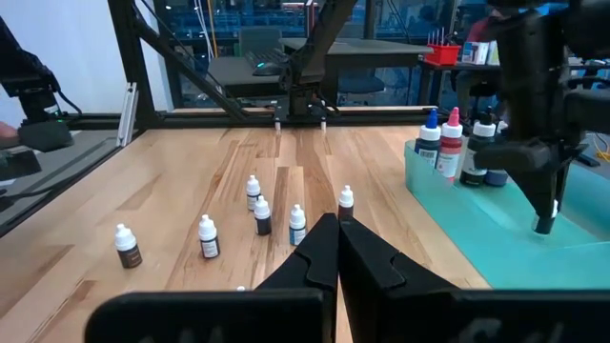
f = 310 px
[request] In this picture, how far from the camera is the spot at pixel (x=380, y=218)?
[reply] Approx. 15.7 in
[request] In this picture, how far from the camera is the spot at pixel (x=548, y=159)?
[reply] Approx. 10.8 in
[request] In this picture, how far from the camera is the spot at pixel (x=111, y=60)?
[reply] Approx. 96.7 in
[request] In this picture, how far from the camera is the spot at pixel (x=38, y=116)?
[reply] Approx. 28.0 in
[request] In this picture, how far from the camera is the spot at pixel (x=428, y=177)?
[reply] Approx. 15.5 in
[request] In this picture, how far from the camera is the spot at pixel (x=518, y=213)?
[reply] Approx. 15.9 in
